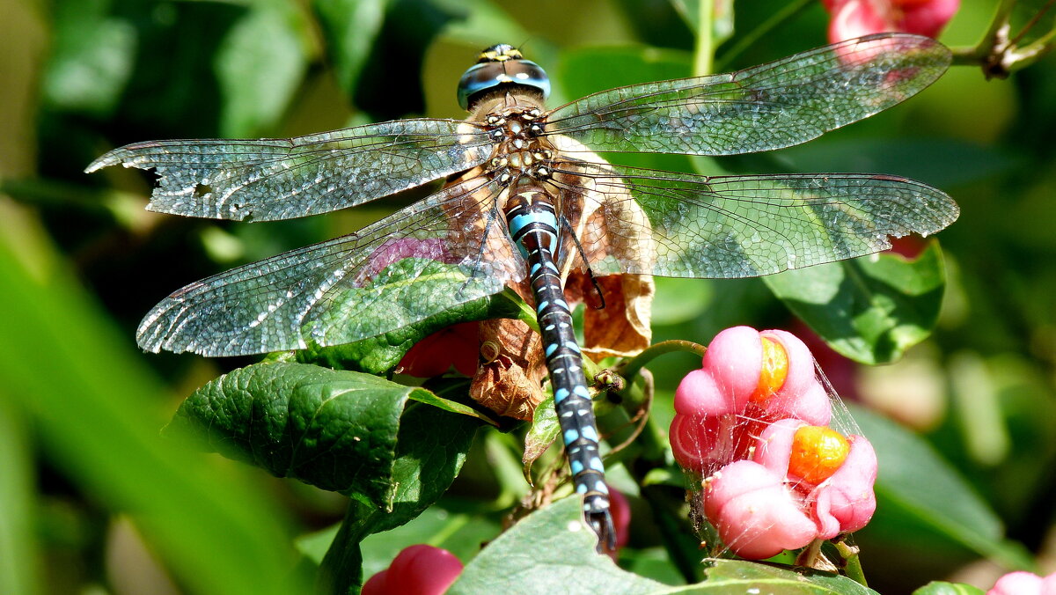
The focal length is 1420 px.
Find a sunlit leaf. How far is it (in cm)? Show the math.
Location: (867, 301)
Edges: (776, 295), (941, 301)
Apparent size = √((941 − 776)² + (301 − 295)²) = 165 px
True size ≈ 2.0 cm
Depth = focal length × true size / apparent size = 1420 × 2.0 / 165 = 17.2 cm
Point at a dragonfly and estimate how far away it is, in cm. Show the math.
Location: (537, 205)
Edges: (143, 319), (942, 193)
Apparent size = √((942 − 143)² + (319 − 193)²) = 809 px
True size ≈ 9.1 cm
Depth = focal length × true size / apparent size = 1420 × 9.1 / 809 = 16.0 cm
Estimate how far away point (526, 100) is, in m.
0.169
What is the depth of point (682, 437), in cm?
13.6
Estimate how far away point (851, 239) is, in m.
0.156
